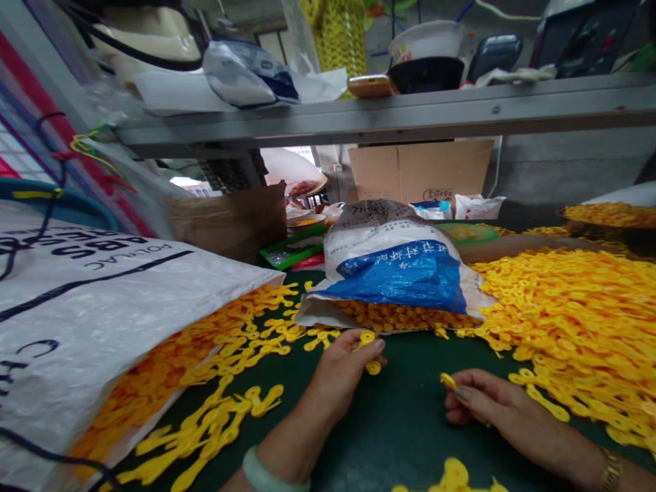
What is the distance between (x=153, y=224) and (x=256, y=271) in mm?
264

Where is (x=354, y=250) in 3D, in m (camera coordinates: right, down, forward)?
(0.062, 0.013, 0.484)

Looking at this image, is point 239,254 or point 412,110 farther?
point 239,254

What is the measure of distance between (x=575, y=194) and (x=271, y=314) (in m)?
2.673

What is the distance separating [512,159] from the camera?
5.410 ft

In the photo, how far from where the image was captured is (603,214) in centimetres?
54.9

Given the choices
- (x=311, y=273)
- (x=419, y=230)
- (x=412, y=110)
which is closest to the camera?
(x=412, y=110)

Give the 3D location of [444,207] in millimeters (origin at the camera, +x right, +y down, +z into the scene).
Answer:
(977, -439, 1644)

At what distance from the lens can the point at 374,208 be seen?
0.634 m

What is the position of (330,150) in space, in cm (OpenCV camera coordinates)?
(3.9, -132.3, 231.3)

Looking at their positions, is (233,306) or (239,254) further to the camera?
(239,254)

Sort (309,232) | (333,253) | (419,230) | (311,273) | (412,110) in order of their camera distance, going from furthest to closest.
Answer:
(309,232)
(311,273)
(333,253)
(419,230)
(412,110)

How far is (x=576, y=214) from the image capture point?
629 mm

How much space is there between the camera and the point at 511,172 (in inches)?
67.74

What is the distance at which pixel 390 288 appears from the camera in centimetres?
32.5

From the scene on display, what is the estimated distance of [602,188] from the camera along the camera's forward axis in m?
1.388

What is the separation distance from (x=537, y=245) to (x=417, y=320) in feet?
1.579

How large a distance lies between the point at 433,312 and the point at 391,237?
228 mm

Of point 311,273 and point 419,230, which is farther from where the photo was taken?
point 311,273

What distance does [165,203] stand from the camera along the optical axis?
54.2 cm

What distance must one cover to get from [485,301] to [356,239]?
0.333m

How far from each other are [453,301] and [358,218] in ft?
1.229

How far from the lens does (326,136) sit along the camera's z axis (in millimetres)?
624
